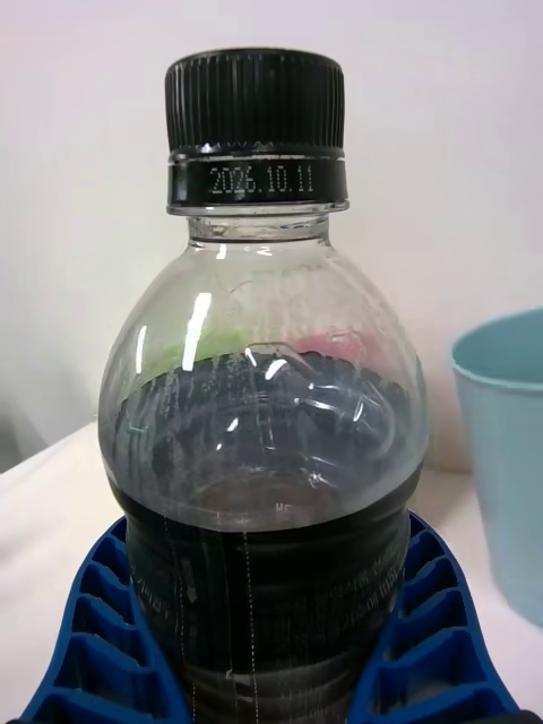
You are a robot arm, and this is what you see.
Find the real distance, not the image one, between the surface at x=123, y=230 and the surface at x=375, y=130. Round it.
49 cm
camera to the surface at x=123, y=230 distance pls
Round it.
78 cm
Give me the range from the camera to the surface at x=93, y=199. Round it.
80 cm
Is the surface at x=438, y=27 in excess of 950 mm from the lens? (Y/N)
N
